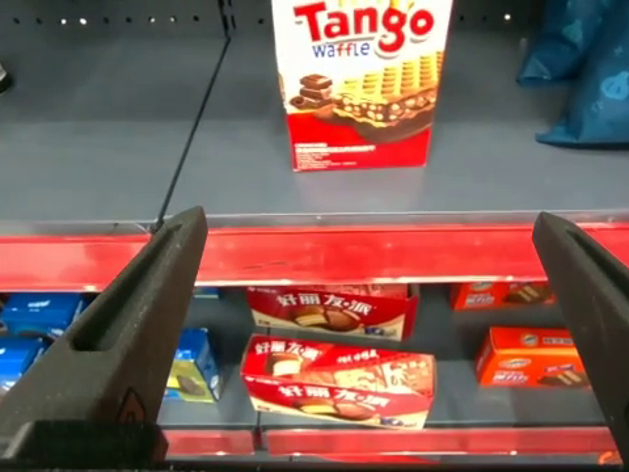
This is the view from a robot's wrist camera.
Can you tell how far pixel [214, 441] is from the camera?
58.8 centimetres
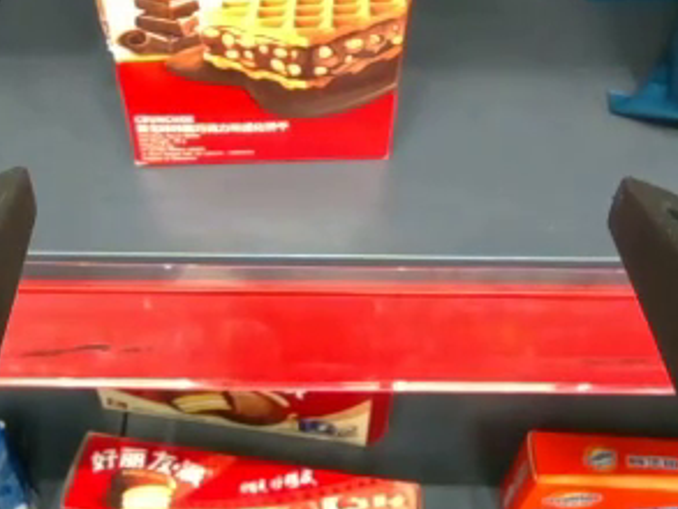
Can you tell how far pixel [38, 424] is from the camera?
61.8 centimetres
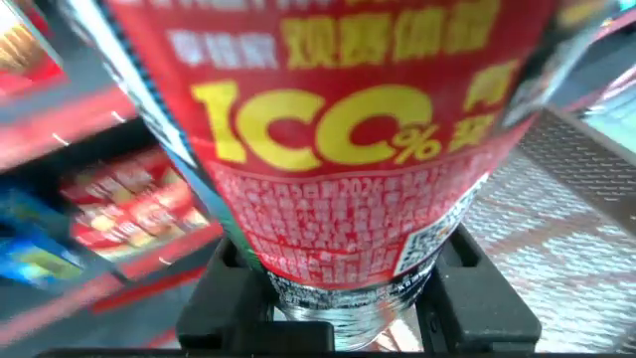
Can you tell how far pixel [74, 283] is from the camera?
69.8 centimetres
